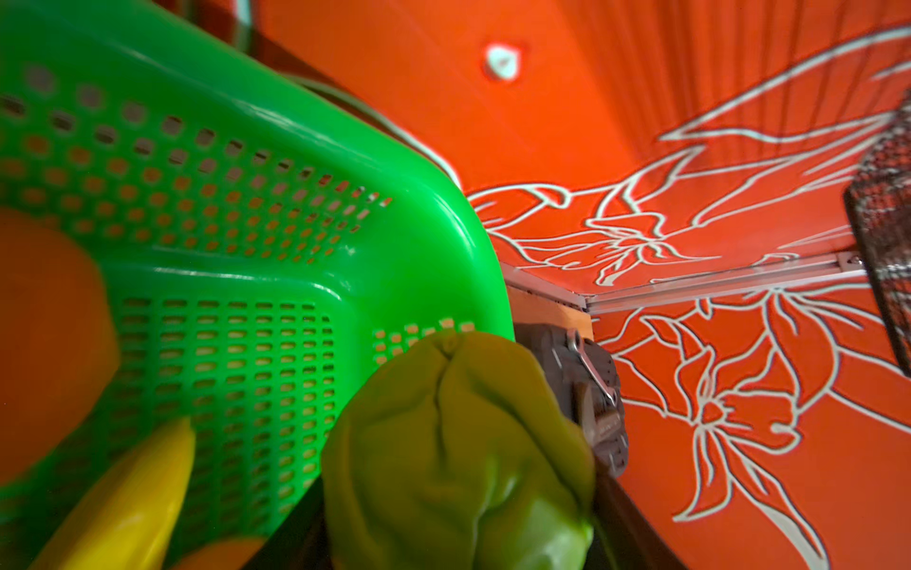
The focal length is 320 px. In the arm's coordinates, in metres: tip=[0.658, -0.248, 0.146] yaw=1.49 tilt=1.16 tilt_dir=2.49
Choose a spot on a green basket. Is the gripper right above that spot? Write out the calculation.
Green basket: pixel (286, 246)
Going straight down, the gripper lands at: (282, 447)
Error right in the picture ~ -0.028 m
Error up in the picture ~ 0.084 m
Picture right, in the arm's axes = (cos(yaw), sin(yaw)) = (cos(1.49), sin(1.49)) = (0.081, 0.997)
Picture up, in the arm's axes = (-sin(yaw), cos(yaw)) = (-0.997, 0.081)
Move = error right * picture right + error up * picture up = -0.028 * (0.081, 0.997) + 0.084 * (-0.997, 0.081) = (-0.086, -0.021) m
Goal = tip + move = (0.658, -0.248) + (-0.086, -0.021) = (0.572, -0.269) m
Length of the move = sqrt((-0.086)**2 + (-0.021)**2) = 0.089 m
Lined up (within 0.02 m)? 0.089 >= 0.02, so no
